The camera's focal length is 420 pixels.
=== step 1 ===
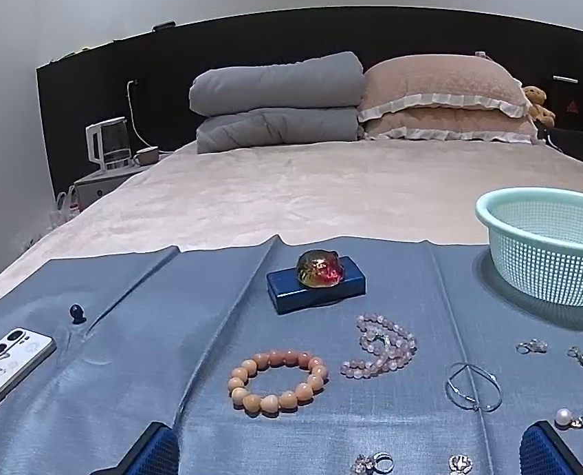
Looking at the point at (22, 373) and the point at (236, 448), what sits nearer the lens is the point at (236, 448).
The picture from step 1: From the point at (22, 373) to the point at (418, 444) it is 344 mm.
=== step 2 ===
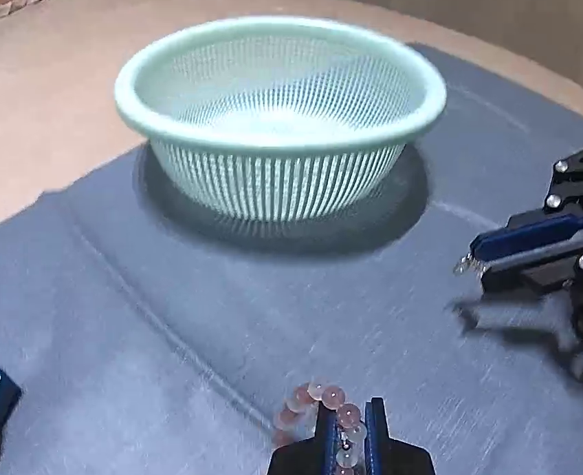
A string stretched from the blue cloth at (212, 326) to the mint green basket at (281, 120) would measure 193 mm.
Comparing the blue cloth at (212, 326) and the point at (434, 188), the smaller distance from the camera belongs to the blue cloth at (212, 326).
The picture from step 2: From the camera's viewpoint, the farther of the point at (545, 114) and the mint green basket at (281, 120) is the point at (545, 114).
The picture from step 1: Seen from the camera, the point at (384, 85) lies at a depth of 1456 mm.
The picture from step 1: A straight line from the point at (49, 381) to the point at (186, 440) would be 158 mm long.
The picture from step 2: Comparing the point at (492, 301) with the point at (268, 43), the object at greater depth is the point at (268, 43).
